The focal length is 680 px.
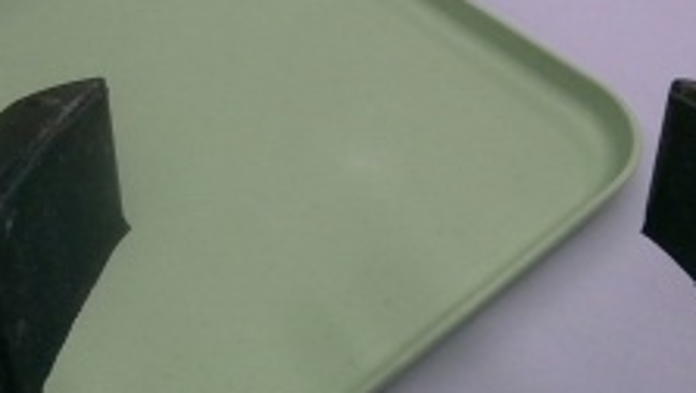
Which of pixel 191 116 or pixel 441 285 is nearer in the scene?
pixel 441 285

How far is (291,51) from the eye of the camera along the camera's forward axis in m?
0.272

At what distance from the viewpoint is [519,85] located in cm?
25.1

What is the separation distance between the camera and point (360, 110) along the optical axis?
0.249 m

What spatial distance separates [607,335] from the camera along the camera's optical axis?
7.60 inches

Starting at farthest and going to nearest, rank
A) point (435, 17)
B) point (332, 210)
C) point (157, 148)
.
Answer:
point (435, 17) > point (157, 148) > point (332, 210)

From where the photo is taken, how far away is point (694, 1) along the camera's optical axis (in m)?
0.280

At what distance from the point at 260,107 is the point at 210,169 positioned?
0.033 m

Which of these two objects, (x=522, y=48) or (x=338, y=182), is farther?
(x=522, y=48)

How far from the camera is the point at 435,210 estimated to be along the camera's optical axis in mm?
219

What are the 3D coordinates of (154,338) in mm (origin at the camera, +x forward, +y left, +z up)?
(199, 56, -41)

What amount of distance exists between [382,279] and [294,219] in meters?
0.036

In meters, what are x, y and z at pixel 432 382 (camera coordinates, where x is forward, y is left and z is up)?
(0.188, -0.023, -0.050)

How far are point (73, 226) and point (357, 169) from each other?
5.89 inches

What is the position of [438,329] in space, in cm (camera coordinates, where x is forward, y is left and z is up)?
(18.7, -2.4, -3.5)

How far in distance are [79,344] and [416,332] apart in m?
0.097

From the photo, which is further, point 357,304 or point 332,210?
point 332,210

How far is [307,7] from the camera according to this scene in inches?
11.37

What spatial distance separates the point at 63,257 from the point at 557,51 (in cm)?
20.8

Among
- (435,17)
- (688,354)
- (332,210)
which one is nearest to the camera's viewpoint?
(688,354)

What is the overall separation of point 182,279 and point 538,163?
121 mm

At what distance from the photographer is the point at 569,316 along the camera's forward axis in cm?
19.7

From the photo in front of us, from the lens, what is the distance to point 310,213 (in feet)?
0.727
